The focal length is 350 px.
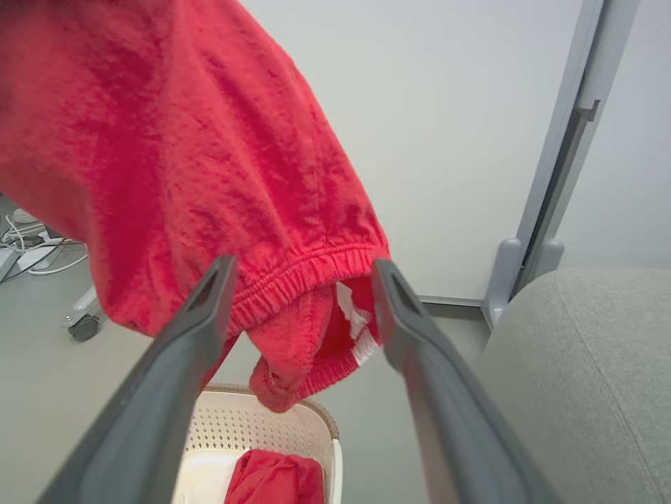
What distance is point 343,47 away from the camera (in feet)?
1.818

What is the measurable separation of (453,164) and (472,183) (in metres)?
0.051

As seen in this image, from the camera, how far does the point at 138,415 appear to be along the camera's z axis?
5.8 cm

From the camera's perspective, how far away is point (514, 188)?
0.651 m

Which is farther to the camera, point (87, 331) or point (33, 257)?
point (33, 257)

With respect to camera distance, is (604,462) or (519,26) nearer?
(604,462)

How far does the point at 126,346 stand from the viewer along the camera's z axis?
0.757 metres

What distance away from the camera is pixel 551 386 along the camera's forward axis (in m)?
0.348

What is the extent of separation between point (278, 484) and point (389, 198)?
20.30 inches

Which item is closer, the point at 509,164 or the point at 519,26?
the point at 519,26

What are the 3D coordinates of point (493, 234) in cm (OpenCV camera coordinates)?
(31.2, -3.4, 70.6)

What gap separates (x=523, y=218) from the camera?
2.232ft

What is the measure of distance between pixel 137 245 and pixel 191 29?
0.090m

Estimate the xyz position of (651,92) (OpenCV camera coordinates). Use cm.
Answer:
(49.1, -24.7, 54.1)

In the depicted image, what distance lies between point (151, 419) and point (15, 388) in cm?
91.0

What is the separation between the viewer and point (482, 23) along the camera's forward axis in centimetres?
52.0

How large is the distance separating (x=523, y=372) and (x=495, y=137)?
39.6 cm

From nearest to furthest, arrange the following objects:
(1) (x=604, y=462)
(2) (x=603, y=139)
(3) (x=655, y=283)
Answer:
(1) (x=604, y=462) < (3) (x=655, y=283) < (2) (x=603, y=139)

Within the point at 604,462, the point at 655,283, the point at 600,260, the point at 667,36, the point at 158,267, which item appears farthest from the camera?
the point at 600,260

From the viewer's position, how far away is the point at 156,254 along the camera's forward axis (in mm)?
140

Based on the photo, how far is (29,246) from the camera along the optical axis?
108.0 centimetres

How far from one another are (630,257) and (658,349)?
19.18 inches

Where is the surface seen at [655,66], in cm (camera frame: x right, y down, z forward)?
(48.3, -28.0, 52.2)
